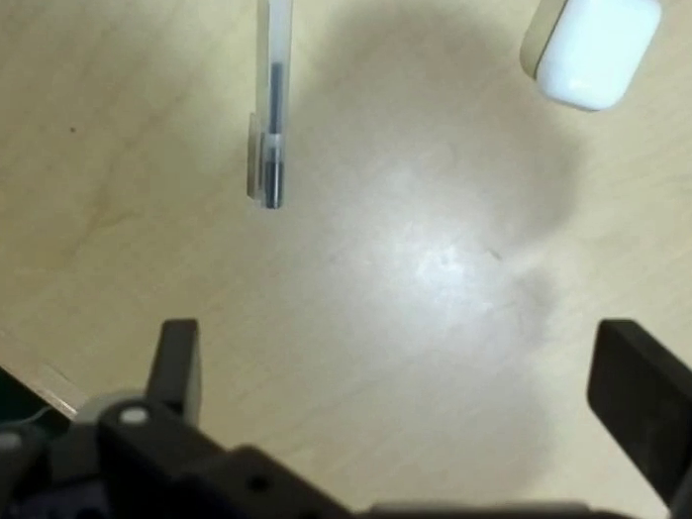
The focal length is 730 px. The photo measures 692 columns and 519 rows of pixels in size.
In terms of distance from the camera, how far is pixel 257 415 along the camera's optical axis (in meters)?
0.40

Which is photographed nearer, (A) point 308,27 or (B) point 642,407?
(B) point 642,407

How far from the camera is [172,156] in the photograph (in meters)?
0.33

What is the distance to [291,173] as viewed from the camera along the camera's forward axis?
0.34m

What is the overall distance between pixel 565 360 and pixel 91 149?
11.47 inches

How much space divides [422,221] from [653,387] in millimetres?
236

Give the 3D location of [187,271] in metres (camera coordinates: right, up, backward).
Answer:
(-0.078, -0.006, -0.351)

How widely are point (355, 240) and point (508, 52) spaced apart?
11.2 cm

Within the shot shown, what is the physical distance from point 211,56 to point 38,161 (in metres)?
0.09

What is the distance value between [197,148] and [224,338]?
0.10 metres

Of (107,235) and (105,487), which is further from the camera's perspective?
(107,235)

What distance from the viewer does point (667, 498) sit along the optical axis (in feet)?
0.45

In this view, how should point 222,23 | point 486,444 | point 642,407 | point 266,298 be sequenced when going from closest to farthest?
point 642,407 < point 222,23 < point 266,298 < point 486,444

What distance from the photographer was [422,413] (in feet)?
1.42

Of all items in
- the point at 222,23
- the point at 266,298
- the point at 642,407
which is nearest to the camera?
the point at 642,407

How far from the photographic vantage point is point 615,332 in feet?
0.52

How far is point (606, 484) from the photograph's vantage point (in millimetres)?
497

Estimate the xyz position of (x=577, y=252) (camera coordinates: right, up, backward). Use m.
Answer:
(0.123, 0.004, -0.408)

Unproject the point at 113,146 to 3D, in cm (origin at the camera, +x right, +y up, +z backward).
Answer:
(-10.4, 5.1, -31.5)

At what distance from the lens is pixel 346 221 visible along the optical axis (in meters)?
0.36

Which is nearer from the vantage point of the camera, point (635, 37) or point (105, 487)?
point (105, 487)

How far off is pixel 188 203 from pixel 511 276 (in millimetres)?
179

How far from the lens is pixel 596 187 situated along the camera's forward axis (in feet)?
1.29
